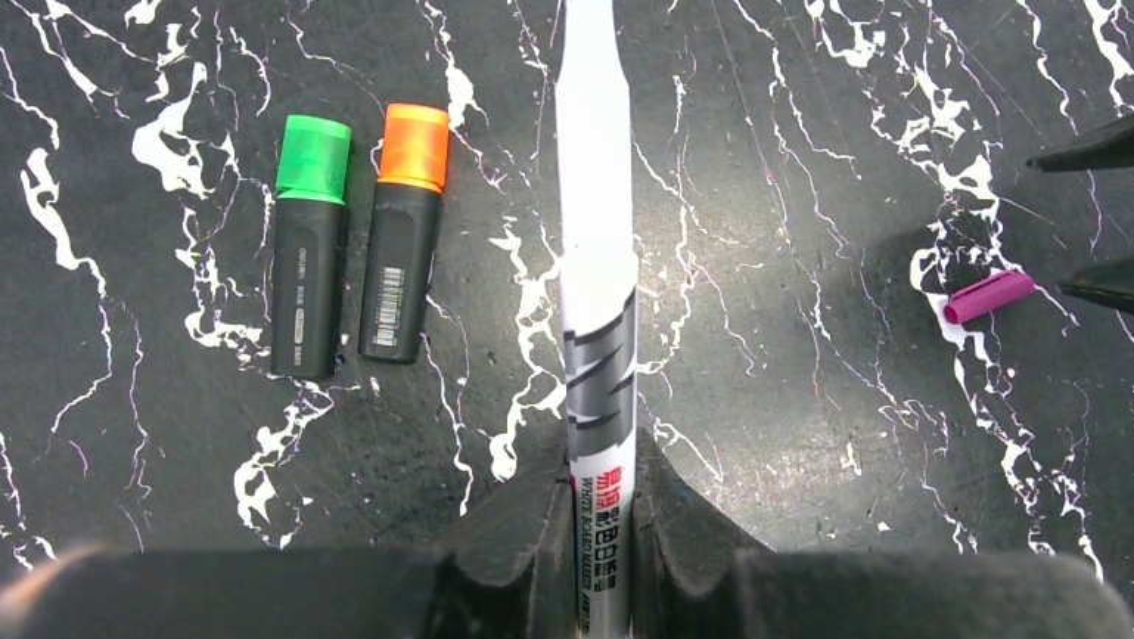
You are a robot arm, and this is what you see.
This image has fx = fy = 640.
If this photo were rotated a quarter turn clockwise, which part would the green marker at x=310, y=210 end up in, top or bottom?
Top.

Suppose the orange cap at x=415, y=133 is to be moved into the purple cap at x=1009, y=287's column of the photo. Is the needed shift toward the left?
No.

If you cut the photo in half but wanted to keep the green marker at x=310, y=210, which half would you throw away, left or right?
Right.

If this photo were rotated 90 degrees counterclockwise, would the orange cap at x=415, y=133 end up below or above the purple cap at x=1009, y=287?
Below.

